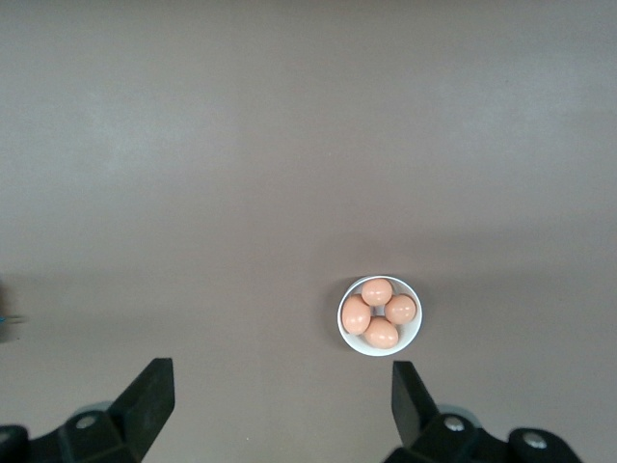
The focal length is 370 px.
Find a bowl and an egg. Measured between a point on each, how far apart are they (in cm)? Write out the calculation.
Bowl: at (408, 330), depth ~ 52.8 cm
Egg: at (380, 335), depth ~ 51.4 cm
Difference across the image ~ 4.3 cm
Depth difference = 52.8 - 51.4 = 1.4 cm
Distance = sqrt(difference across the image**2 + depth difference**2) = sqrt(4.3**2 + 1.4**2) = 4.5 cm
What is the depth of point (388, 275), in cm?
55.7
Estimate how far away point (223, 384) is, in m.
0.584
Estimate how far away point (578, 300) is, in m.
0.567
